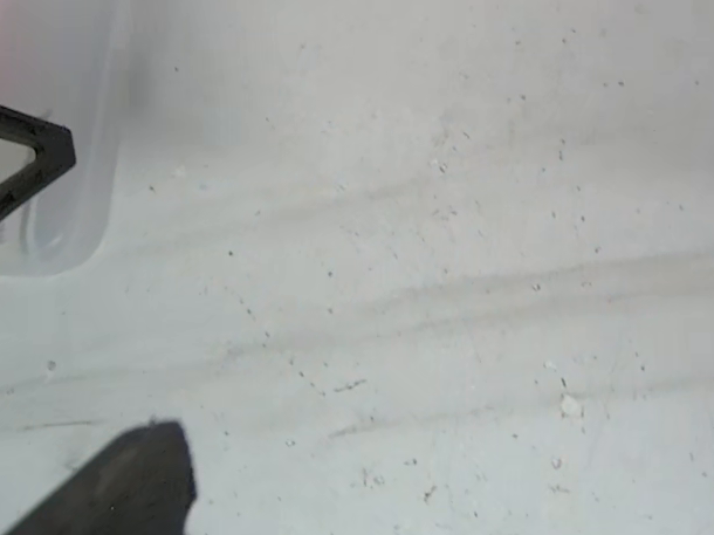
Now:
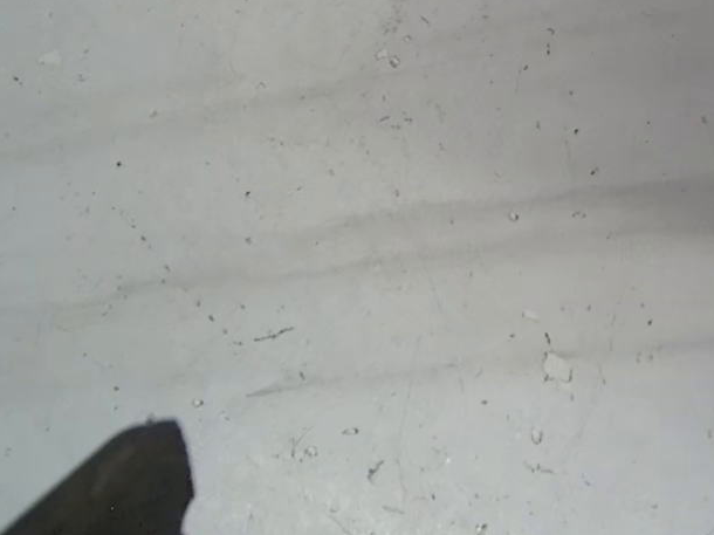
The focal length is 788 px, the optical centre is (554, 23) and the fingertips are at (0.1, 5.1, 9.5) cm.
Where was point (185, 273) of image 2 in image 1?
[281, 338]
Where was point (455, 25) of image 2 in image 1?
[489, 138]
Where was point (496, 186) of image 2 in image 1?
[522, 263]
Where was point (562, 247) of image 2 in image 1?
[574, 309]
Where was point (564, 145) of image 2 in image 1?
[574, 229]
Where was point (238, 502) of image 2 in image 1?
[322, 524]
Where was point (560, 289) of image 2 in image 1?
[572, 343]
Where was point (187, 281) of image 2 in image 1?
[283, 345]
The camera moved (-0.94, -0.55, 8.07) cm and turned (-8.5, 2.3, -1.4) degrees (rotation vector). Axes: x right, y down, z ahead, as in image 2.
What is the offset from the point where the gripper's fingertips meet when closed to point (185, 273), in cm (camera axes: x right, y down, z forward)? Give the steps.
Match in image 1: (281, 338)
Lens distortion: small
Corrected for the turn = (281, 338) rotated by (8.5, -2.3, 1.4) degrees = (252, 206)
Shift in x = 252 - 185 = 67 px
Pixels from centre = 252 - 554 = -302 px
Depth = (focal length * move right - pixels from centre * move ahead) / shift = (788 * (-0.94) - (-302) * 8.07) / 67 = (-740.72 - (-2437.14)) / 67 = 1696.42 / 67 = 25.3 cm
Right of the camera: about -11.9 cm
Down from the camera: about 7.5 cm
From the fingertips = (right, down, depth) - fingertips = (-11.9, 7.5, 25.3) - (0.1, 5.1, 9.5) = (-12.0, 2.4, 15.8) cm
Between the fingers? no
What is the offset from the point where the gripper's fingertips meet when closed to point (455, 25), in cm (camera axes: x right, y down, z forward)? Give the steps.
Match in image 1: (489, 138)
Lens distortion: small
Corrected for the turn = (489, 138) rotated by (8.5, -2.3, 1.4) degrees = (456, 19)
Shift in y = 19 - 25 = -6 px, too small to triangulate
Depth by eye: about 25.6 cm
Right of the camera = (x - centre x) * depth / focal length = (455 - 554) * 25.6 / 788 = -3.2 cm
Down from the camera = (y - centre y) * depth / focal length = (25 - 23) * 25.6 / 788 = 0.1 cm
From the fingertips = (right, down, depth) - fingertips = (-3.2, 0.1, 25.6) - (0.1, 5.1, 9.5) = (-3.3, -5.0, 16.1) cm
Between the fingers? no
